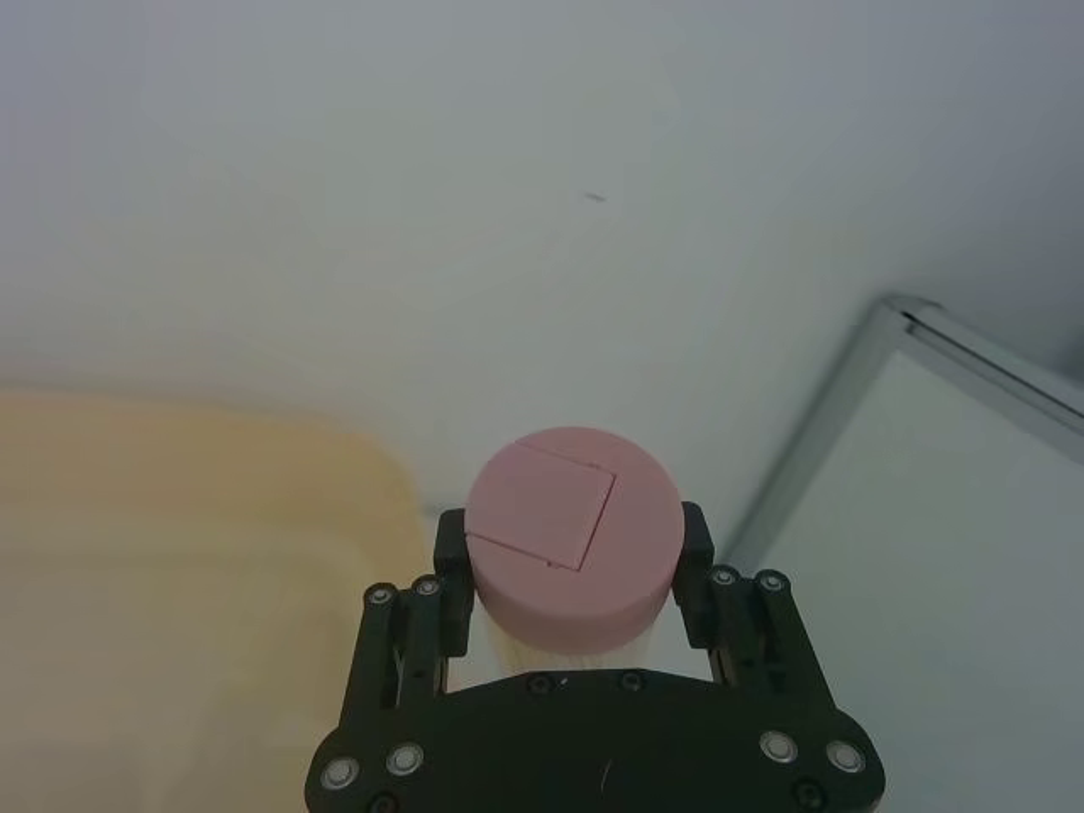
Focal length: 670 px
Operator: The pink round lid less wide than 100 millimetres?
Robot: Yes
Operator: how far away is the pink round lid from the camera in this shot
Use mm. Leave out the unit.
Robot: 158
